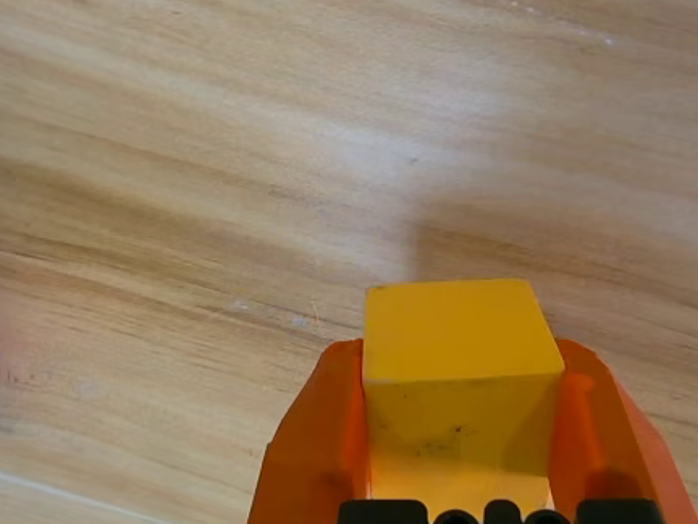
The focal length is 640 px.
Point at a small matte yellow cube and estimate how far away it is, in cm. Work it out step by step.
Position in the image: (464, 361)
Edges: (368, 403), (557, 393)
Size in pixels = √((557 − 368)² + (403 − 393)²) = 189 px
Physical size ≈ 3.8 cm
Distance = focal length × physical size ÷ size in pixels = 640 × 3.8 ÷ 189 = 12.9 cm
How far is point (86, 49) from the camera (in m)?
0.165
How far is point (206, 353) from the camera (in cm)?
20.2
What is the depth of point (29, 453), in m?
0.233
